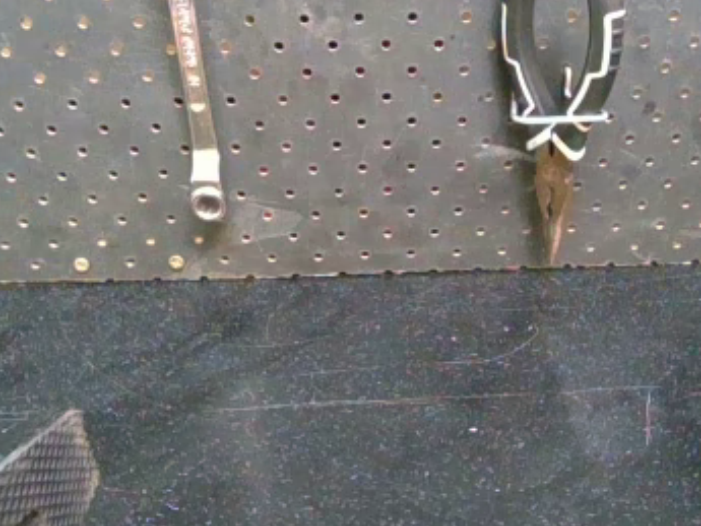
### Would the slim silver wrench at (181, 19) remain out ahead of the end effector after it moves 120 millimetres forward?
Yes.

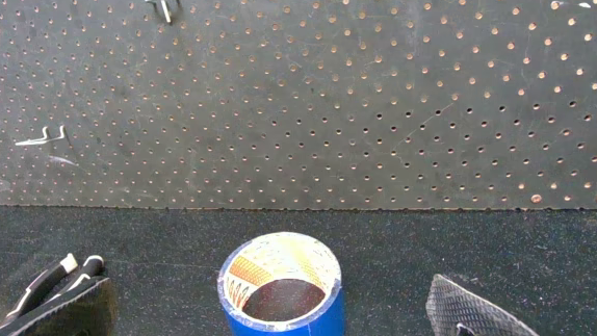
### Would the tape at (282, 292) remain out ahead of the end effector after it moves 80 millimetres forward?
Yes.

